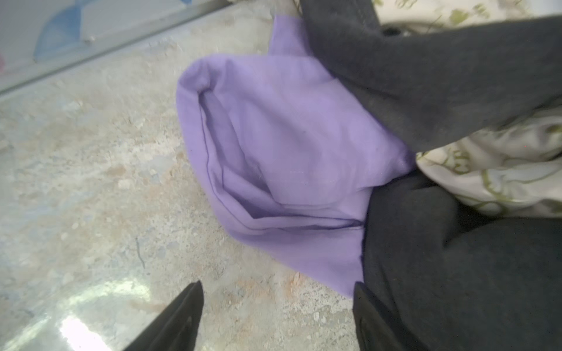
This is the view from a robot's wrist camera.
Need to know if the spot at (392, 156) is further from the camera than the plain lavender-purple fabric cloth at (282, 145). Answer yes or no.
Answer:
Yes.
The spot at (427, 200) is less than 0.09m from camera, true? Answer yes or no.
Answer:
No.
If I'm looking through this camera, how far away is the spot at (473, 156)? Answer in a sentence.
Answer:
The z-distance from the camera to the spot at (473, 156) is 0.136m.
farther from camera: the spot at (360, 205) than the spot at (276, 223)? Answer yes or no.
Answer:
Yes.
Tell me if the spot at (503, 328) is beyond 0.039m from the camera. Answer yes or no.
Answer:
Yes.
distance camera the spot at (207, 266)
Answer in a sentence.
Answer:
The spot at (207, 266) lies at roughly 0.140m from the camera.
